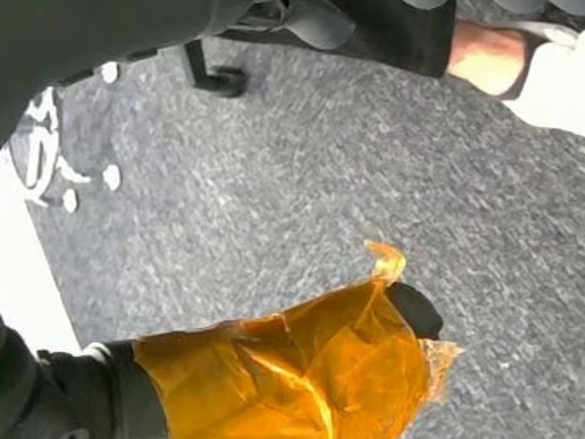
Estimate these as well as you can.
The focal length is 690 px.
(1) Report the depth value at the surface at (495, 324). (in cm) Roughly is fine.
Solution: The camera is 70cm from the surface at (495, 324).
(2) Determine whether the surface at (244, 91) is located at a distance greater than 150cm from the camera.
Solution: no
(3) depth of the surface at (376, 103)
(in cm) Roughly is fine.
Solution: I'd estimate 81cm.
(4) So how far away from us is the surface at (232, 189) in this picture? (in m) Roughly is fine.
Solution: 1.05m or so.
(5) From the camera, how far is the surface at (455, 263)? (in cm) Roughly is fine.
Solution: I'd say 74cm.
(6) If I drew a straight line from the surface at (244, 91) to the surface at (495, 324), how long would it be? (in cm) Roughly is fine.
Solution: roughly 51cm
